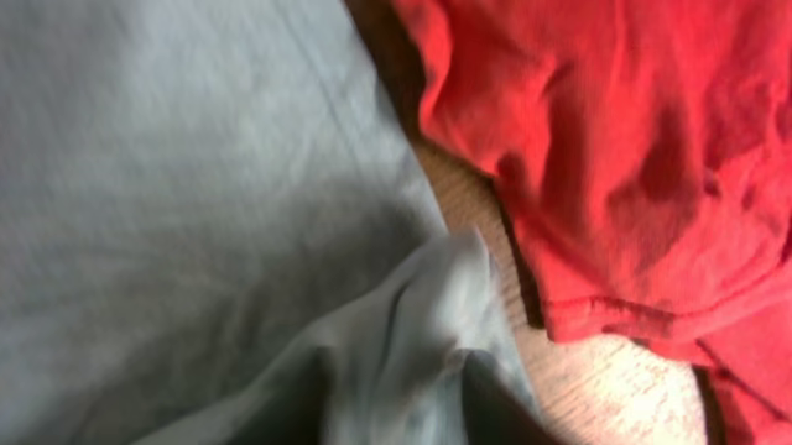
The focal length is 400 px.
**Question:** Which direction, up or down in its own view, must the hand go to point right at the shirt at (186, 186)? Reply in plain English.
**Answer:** Go up to aim at the shirt at (186, 186).

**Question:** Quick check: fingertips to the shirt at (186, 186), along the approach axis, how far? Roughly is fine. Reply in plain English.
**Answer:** About 6cm along the axis.

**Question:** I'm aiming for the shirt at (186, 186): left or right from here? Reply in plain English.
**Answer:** It's left for the shirt at (186, 186).

